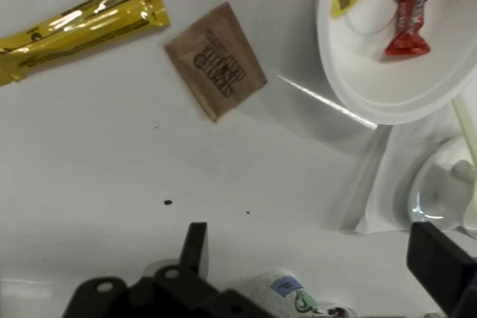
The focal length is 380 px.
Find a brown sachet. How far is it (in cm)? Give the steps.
Pixel: (216, 63)
Edge pixels: (193, 22), (244, 100)
Size in pixels = √((244 − 193)² + (100 − 22)²) = 93 px
Actual size ≈ 6.3 cm
Depth = focal length × actual size / size in pixels = 380 × 6.3 / 93 = 25.7 cm
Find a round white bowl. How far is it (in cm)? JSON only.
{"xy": [360, 103], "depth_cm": 25.3}
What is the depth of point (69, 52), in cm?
21.8
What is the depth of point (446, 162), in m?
0.36
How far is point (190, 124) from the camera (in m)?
0.27
